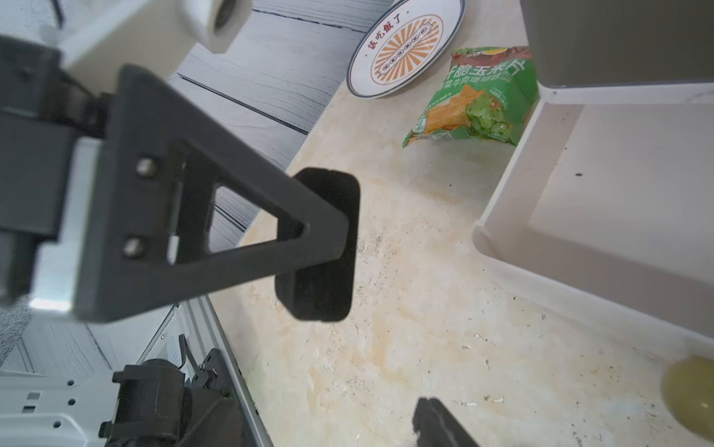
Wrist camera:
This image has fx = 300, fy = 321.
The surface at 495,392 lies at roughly twenty-five centimetres from the camera.
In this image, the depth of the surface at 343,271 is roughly twelve centimetres.
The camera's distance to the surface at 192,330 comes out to forty-nine centimetres.
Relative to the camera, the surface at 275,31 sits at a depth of fifty-five centimetres.
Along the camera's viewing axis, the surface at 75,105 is eight centimetres out.
